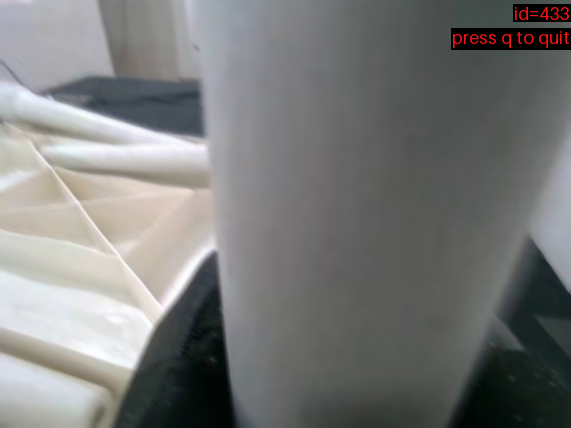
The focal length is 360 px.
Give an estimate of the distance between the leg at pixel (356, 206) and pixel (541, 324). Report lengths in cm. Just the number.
24.9
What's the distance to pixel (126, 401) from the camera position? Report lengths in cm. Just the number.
5.4
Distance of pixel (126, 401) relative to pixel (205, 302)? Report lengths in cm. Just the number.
1.9
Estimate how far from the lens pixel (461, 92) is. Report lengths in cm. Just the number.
4.1
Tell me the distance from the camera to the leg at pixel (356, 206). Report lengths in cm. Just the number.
4.7
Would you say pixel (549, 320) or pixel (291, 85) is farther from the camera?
pixel (549, 320)
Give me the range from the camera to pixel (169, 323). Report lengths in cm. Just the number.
6.2
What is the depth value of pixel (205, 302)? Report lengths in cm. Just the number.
6.5
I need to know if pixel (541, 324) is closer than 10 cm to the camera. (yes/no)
No.
